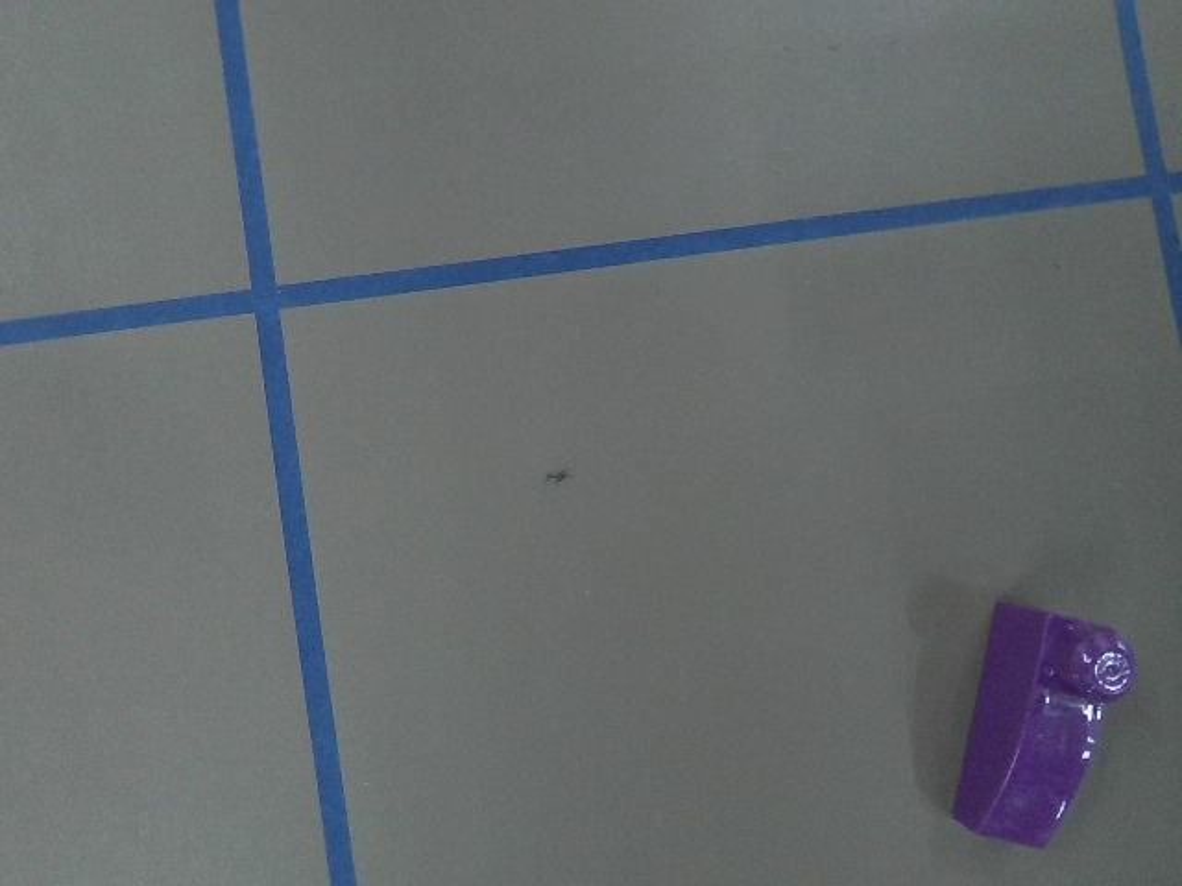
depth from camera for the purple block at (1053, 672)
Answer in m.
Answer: 0.331 metres.
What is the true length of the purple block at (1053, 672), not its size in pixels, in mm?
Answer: 92 millimetres.
